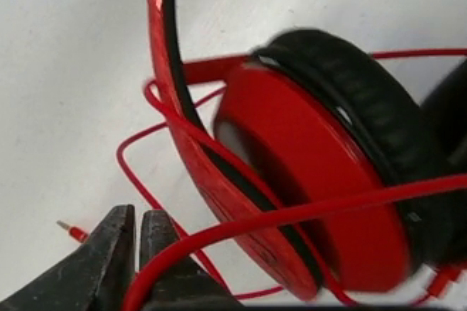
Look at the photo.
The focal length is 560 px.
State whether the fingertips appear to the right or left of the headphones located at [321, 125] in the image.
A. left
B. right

A.

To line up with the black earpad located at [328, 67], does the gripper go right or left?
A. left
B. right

B.

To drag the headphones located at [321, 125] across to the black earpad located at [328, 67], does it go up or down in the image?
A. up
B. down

A.

